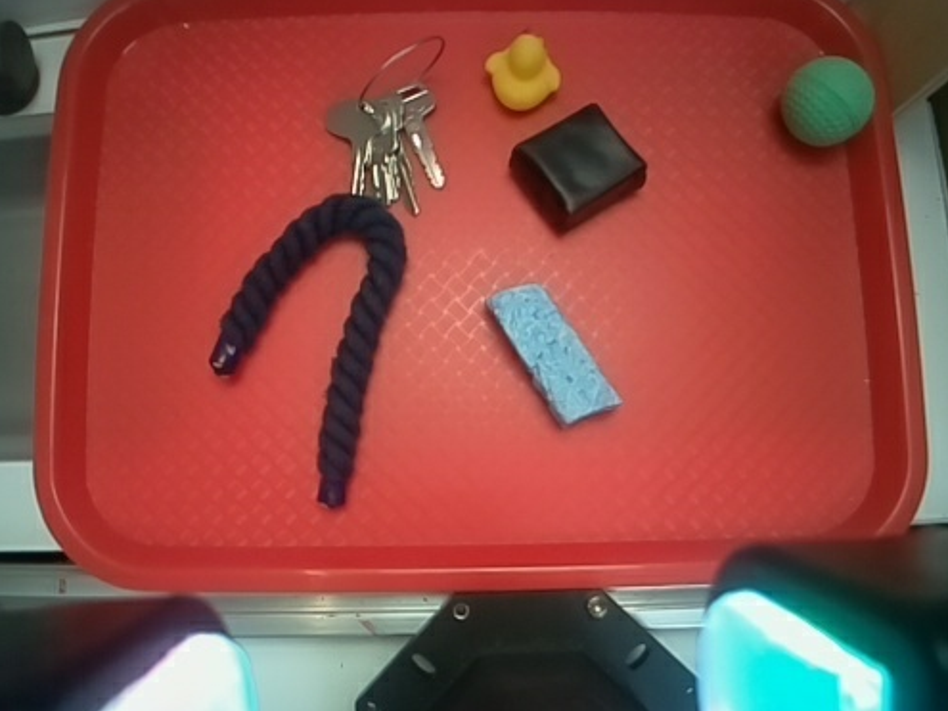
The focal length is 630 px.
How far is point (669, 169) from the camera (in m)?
0.308
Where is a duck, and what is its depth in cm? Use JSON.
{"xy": [523, 75], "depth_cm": 29.2}
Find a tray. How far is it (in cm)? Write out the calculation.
Position in the image: (112, 328)
Edge pixels: (42, 282), (909, 269)
Size in pixels = sqrt((909 - 42)**2 + (282 - 269)**2) = 867 px
True size ~ 41.2 cm
Depth = focal length * true size / size in pixels = 630 * 41.2 / 867 = 29.9 cm
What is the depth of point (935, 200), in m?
0.313
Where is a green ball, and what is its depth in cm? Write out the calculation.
Position in the image: (826, 102)
Edge pixels: (782, 101), (874, 101)
Size in pixels = 874 - 782 = 92 px
True size ~ 4.2 cm
Depth = focal length * true size / size in pixels = 630 * 4.2 / 92 = 28.8 cm
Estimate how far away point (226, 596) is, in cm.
28.5
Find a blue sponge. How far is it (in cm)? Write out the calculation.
Position in the image: (554, 351)
Edge pixels: (510, 288), (593, 417)
Size in pixels = sqrt((593 - 510)**2 + (417 - 288)**2) = 153 px
True size ~ 6.7 cm
Depth = focal length * true size / size in pixels = 630 * 6.7 / 153 = 27.6 cm
